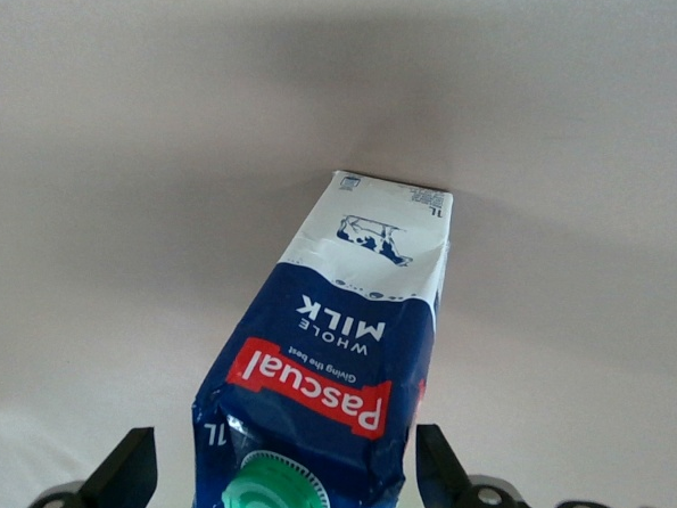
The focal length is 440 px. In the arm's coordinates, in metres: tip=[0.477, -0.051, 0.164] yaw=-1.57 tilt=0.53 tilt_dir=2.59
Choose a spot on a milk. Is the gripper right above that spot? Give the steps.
Milk: at (335, 362)
Where the gripper would land: (286, 432)
Offset right in the image ≈ 0.015 m
Offset up in the image ≈ 0.027 m
Image right, in the arm's axes = (cos(yaw), sin(yaw)) = (cos(-1.57), sin(-1.57)) = (0.001, -1.000)
Image up, in the arm's axes = (-sin(yaw), cos(yaw)) = (1.000, 0.001)
Move = offset right × image right + offset up × image up = 0.015 × (0.001, -1.000) + 0.027 × (1.000, 0.001) = (0.027, -0.015) m
Target = tip + move = (0.477, -0.051) + (0.027, -0.015) = (0.504, -0.066) m
Length of the move = √(0.027² + (-0.015)²) = 0.031 m
Lined up (within 0.02 m)? 0.031 ≥ 0.02, so no
